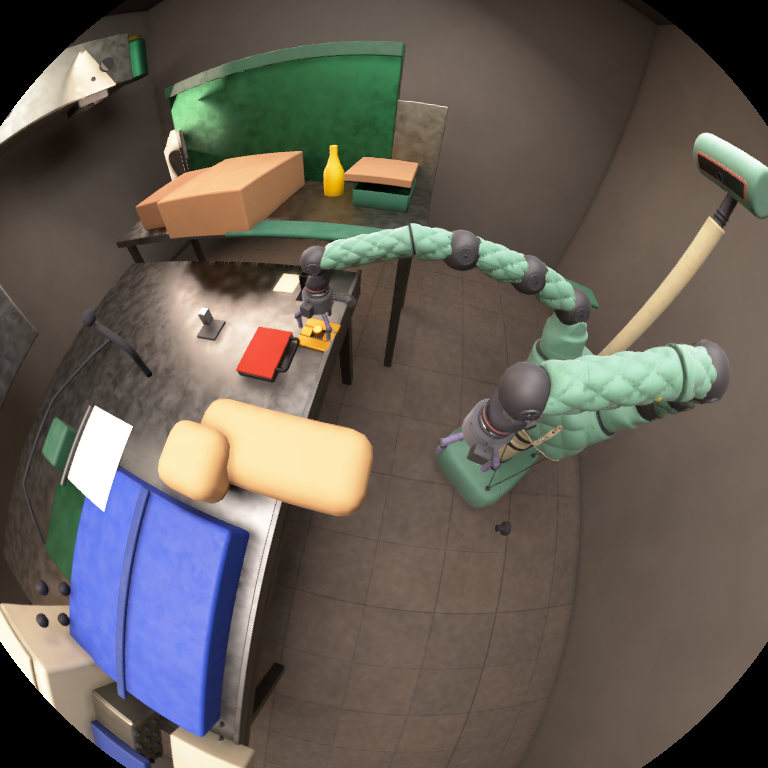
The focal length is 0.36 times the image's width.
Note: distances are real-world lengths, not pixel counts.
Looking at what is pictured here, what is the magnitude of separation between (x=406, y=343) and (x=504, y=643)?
2.02 metres

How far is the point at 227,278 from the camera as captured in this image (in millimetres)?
1024

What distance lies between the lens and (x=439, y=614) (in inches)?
42.04

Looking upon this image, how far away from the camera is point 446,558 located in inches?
48.42

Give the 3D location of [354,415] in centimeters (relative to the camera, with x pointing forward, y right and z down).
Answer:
(160.3, -17.1, 18.3)

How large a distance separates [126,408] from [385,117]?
170.2 cm

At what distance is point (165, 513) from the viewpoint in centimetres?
45.3

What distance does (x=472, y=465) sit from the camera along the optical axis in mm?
1301

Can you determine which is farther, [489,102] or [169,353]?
[489,102]

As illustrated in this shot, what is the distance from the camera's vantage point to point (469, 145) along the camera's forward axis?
1.47m

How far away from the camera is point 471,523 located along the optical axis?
52.40 inches

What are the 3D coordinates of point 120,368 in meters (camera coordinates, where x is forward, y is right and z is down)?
(0.761, -1.055, -0.062)

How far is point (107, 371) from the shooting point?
74.7 cm

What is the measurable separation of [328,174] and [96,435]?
1.42 m

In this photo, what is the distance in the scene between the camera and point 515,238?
207.2 cm

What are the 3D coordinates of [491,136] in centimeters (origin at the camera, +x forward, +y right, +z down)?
(136.0, 78.7, -181.2)

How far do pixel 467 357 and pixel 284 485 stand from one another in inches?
64.56

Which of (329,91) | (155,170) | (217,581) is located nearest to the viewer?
(217,581)

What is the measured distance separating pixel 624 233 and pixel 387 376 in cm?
196.9

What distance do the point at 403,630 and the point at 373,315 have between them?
2.02 meters

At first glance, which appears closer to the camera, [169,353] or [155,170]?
[169,353]

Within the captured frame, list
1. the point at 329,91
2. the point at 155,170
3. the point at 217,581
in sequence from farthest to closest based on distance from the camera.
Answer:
the point at 155,170 > the point at 329,91 > the point at 217,581

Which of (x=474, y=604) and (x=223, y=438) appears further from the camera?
(x=474, y=604)
